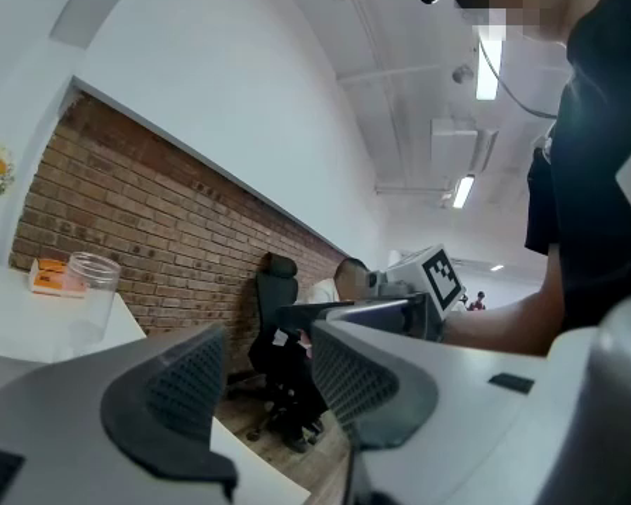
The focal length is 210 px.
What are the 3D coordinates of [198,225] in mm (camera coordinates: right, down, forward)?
(-610, -133, 997)

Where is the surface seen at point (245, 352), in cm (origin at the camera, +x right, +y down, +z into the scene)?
(-52.3, 80.4, 155.7)

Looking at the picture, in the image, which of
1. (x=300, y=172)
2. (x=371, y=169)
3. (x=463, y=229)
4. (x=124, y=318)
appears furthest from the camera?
(x=463, y=229)

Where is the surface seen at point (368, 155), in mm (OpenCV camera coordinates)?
(870, -1472, 3107)

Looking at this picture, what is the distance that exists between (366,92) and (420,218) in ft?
11.359

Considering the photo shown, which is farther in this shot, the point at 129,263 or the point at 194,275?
the point at 194,275

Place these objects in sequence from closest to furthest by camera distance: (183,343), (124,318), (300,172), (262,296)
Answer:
(183,343)
(124,318)
(262,296)
(300,172)

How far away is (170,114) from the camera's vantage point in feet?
2.007

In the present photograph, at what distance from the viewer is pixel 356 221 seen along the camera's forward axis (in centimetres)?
293.8

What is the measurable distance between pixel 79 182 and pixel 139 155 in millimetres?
279

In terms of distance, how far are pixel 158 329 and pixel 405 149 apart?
369.9cm

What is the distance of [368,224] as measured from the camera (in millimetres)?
3593

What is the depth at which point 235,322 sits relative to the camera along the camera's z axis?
1392mm

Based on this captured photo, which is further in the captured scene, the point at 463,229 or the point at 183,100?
the point at 463,229

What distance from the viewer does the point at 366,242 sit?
3.587 metres

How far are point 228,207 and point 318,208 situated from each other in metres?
0.904

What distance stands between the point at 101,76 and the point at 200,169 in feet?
2.044

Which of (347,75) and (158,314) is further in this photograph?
(347,75)

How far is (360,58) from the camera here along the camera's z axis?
158.7 cm

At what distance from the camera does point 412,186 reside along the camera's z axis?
12.980ft

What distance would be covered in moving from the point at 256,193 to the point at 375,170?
116.22 inches

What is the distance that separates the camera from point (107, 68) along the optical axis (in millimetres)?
336

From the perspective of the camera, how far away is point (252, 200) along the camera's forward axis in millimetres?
1309
